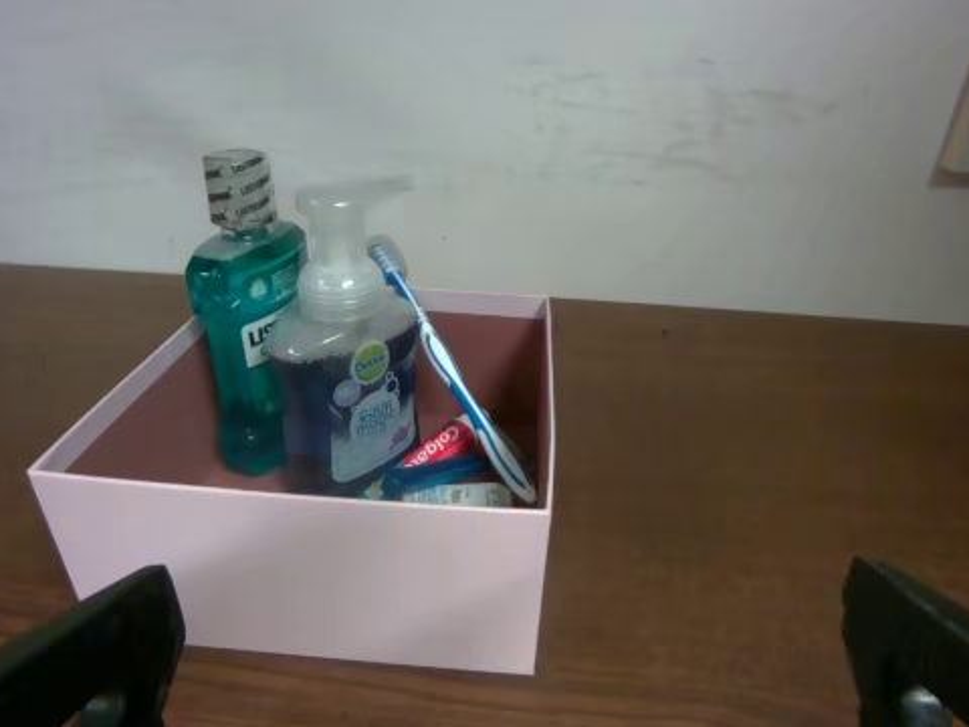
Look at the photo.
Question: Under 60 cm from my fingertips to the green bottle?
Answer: Yep

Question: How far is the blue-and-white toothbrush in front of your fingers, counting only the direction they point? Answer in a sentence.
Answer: In the gripper's forward direction, the gap from the tips to the blue-and-white toothbrush measures 23.1 cm.

